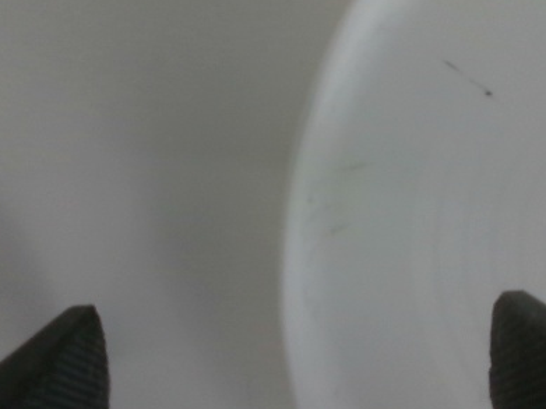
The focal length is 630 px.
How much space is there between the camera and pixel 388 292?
5.99 inches

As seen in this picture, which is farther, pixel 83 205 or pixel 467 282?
pixel 467 282

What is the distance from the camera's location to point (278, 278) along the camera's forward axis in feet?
0.476

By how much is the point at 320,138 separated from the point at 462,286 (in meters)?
0.052

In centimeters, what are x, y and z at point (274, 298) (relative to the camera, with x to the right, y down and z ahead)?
(0.0, 2.2, 14.6)

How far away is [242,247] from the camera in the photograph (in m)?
0.145

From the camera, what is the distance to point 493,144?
0.519ft

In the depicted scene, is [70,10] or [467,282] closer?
[70,10]

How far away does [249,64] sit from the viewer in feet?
0.470

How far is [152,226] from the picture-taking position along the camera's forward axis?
140 millimetres

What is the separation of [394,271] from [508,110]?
5.1cm

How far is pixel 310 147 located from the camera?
146 mm

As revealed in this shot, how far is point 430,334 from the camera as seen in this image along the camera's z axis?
0.155 meters

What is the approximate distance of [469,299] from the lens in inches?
6.20

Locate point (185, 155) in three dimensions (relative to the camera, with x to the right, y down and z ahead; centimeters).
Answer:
(-2.0, -1.1, 14.1)

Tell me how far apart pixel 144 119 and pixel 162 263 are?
0.032m

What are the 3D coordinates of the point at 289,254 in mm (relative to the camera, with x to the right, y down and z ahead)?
(4, 11, 143)

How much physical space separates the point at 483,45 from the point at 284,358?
9.1 centimetres

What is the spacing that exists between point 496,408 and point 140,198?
83mm

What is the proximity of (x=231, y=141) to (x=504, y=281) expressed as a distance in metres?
0.078
